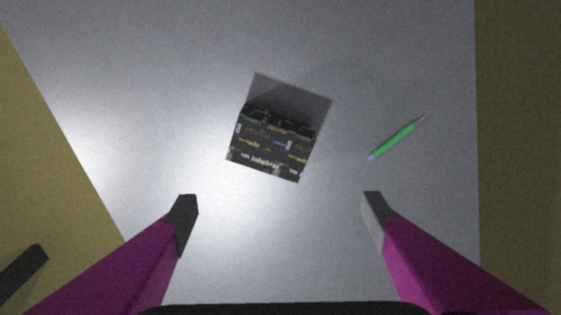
Say whether the pen located at (394, 139) is located less than 6.8 in from the camera that shot this.
Options: No | Yes
No
In terms of depth, which comes first from the camera: pixel (3, 149) or the box located at (271, 143)?
Options: the box located at (271, 143) | pixel (3, 149)
the box located at (271, 143)
When you look at this picture and think about how far things are from the camera, which would you say is nearer, pixel (155, 17) or pixel (246, 290)?
Options: pixel (155, 17) | pixel (246, 290)
pixel (155, 17)
Looking at this photo, would you say pixel (510, 49) is nearer to the camera than pixel (279, 237)?
Options: Yes | No
No
For the log: distance between the pen located at (394, 139) and the box located at (271, 143)?
Options: 10.7 in | 6.7 in
6.7 in
How far into the scene is pixel (481, 170), counting from the camera?
Options: 83.5 in | 48.0 in | 145.3 in | 252.8 in
48.0 in
Please tell me the depth of pixel (48, 155) as seen from the camera.
Options: 85.6 in | 150.3 in | 48.7 in
48.7 in
